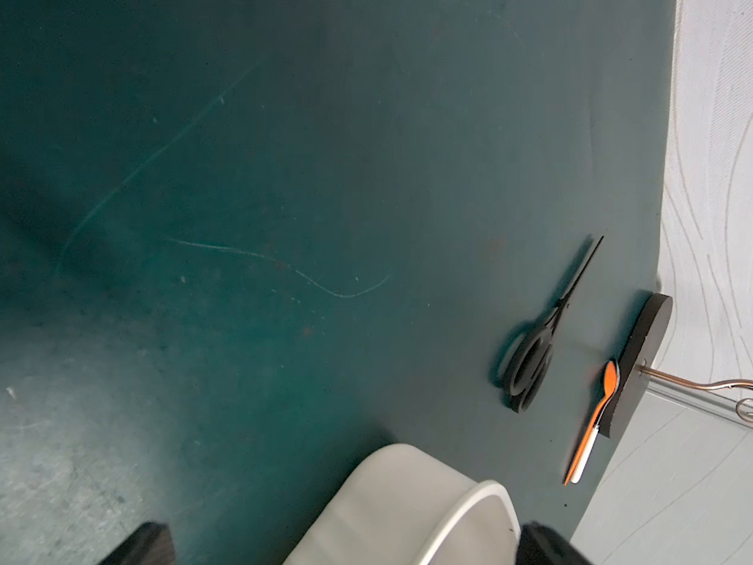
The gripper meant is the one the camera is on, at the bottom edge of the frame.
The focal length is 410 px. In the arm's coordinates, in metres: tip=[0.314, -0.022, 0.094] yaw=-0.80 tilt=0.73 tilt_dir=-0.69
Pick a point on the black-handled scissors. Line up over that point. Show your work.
Black-handled scissors: pixel (531, 360)
Spot straight below the gripper: (201, 396)
Offset right in the picture ≈ 0.271 m
Offset up in the picture ≈ -0.076 m (as if seen from straight overhead; perspective puts the point's pixel above the landing spot)
Picture right, in the arm's axes = (cos(yaw), sin(yaw)) = (cos(-0.80), sin(-0.80)) = (0.697, -0.717)
Picture up, in the arm's axes = (-sin(yaw), cos(yaw)) = (0.717, 0.697)
Move = offset right * picture right + offset up * picture up = 0.271 * (0.697, -0.717) + (-0.076) * (0.717, 0.697) = (0.134, -0.247) m
New position = tip + move = (0.314, -0.022) + (0.134, -0.247) = (0.448, -0.269) m
Length of the move = sqrt(0.134^2 + (-0.247)^2) = 0.281 m
Lined up to begin with (within 0.02 m)? 0.281 >= 0.02, so no
